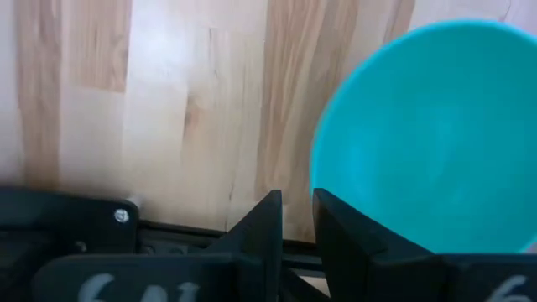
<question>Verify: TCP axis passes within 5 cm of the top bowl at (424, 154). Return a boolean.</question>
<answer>False</answer>
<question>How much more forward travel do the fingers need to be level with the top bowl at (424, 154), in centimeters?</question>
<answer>10 cm.</answer>
